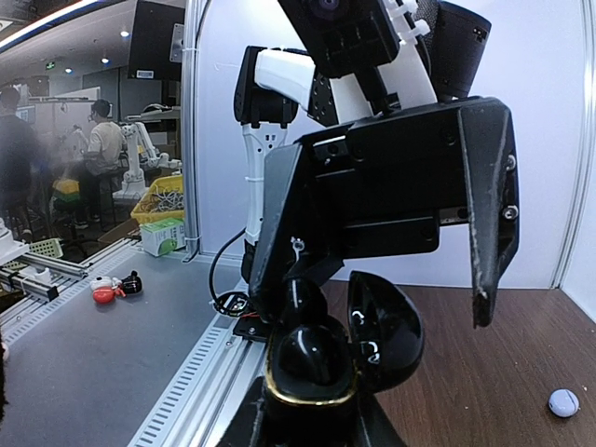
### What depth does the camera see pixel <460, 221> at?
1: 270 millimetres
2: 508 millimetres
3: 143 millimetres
3

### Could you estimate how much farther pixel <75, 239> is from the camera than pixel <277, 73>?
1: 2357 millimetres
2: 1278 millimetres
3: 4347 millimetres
1

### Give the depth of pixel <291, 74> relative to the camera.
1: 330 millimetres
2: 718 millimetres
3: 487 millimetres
1

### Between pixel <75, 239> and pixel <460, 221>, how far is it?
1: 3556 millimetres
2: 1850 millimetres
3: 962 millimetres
1

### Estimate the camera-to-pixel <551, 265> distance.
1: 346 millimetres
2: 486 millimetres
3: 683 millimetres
3

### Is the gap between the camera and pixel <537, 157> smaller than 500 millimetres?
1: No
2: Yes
1

